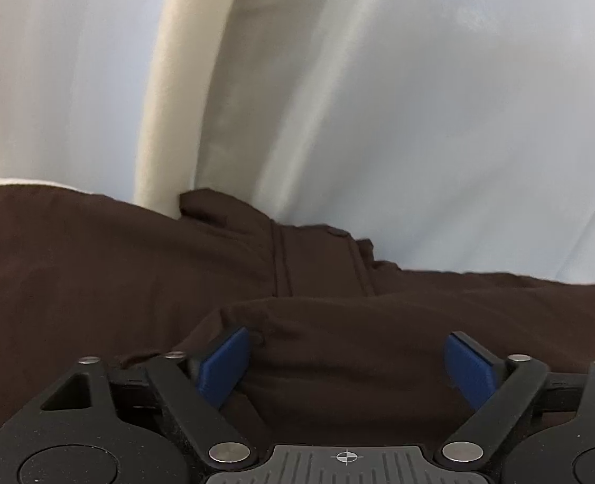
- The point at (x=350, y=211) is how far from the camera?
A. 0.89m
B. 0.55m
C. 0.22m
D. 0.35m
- D
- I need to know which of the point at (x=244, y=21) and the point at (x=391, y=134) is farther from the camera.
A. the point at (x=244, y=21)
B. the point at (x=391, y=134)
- B
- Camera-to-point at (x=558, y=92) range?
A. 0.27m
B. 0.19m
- A
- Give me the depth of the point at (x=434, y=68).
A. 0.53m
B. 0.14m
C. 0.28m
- C
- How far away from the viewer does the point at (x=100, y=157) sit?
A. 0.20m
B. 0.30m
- B
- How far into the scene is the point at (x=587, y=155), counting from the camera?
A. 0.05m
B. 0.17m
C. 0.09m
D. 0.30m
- D
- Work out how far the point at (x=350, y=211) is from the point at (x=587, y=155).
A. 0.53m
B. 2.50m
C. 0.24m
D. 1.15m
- C
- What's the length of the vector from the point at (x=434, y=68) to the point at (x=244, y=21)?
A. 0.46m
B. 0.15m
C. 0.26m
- B
